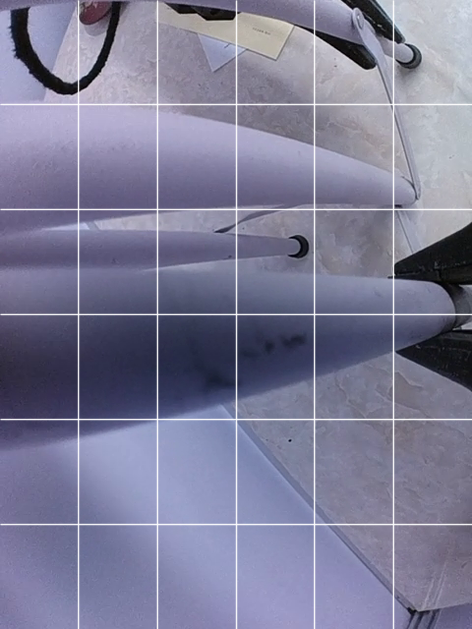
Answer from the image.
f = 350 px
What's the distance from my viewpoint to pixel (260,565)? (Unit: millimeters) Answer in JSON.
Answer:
{"answer_mm": 334}
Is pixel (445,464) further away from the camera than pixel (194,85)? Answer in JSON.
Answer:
{"answer": false}
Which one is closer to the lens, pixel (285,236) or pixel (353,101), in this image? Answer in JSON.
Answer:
{"answer": "pixel (353,101)"}
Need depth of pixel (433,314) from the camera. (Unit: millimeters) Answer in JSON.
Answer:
{"answer_mm": 65}
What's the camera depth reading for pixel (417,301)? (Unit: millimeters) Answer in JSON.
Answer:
{"answer_mm": 63}
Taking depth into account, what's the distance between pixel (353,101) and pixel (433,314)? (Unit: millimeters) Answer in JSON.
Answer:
{"answer_mm": 246}
